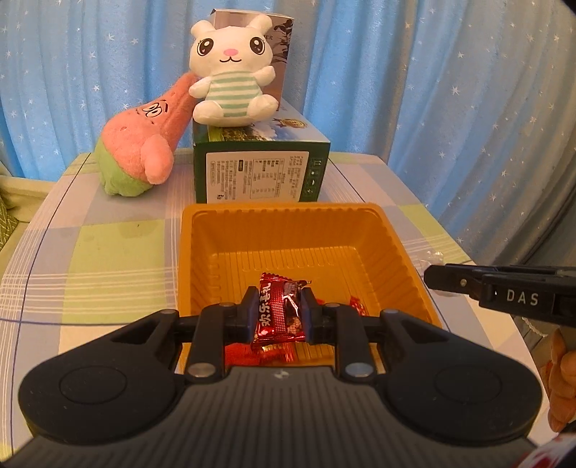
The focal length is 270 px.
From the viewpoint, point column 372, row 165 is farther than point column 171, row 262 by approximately 0.308 m.
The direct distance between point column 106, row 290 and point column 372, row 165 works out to 0.627 m.
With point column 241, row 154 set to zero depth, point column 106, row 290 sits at -0.079 m.
